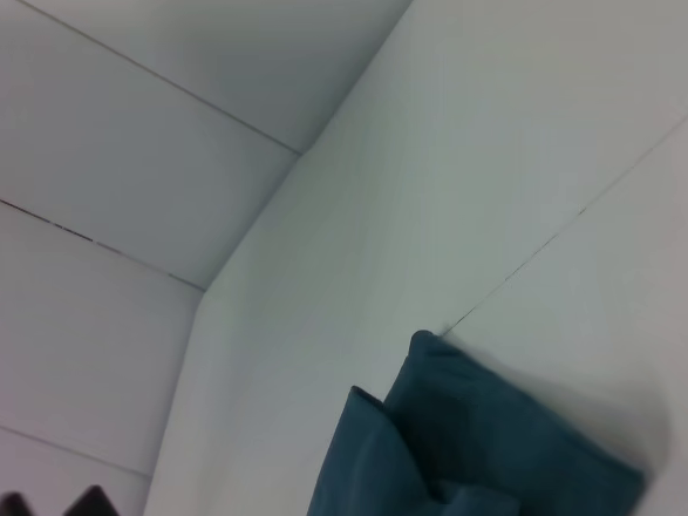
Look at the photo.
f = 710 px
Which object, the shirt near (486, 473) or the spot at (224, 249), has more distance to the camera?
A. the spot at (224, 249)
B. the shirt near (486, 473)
A. the spot at (224, 249)
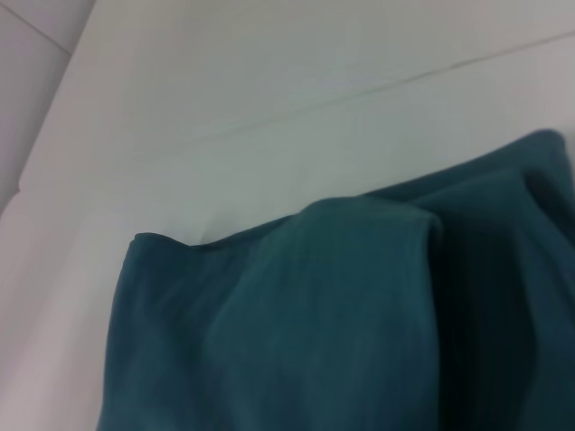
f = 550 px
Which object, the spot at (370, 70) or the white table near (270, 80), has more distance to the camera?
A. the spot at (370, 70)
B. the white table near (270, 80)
B. the white table near (270, 80)
